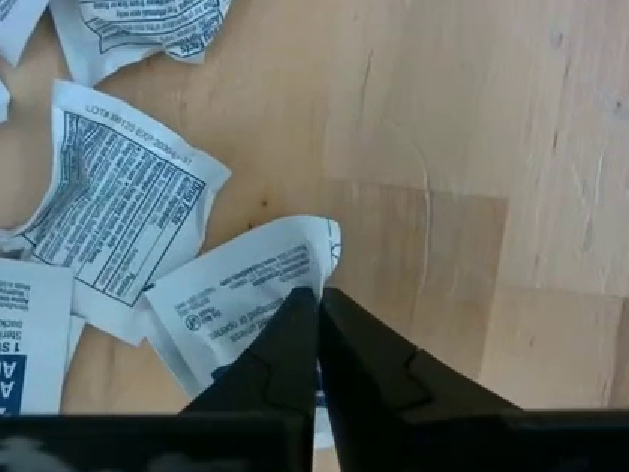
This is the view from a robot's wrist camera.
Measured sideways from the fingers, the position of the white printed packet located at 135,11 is 4.0 cm to the left.
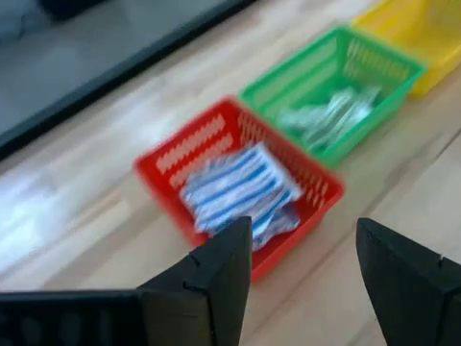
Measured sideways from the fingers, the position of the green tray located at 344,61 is 6.8 cm to the right.
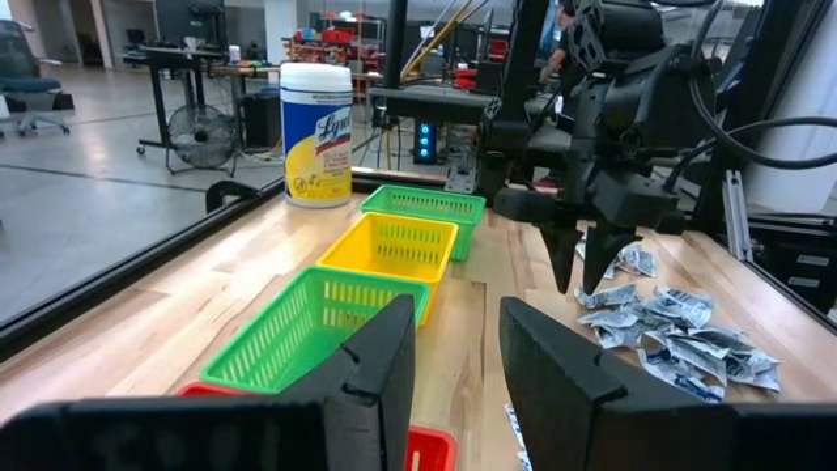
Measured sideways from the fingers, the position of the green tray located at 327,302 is 9.6 cm to the left.
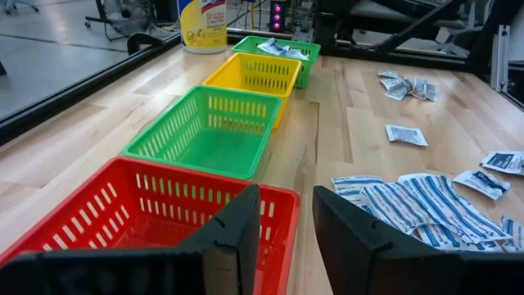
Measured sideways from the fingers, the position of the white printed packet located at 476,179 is 25.2 cm to the right.
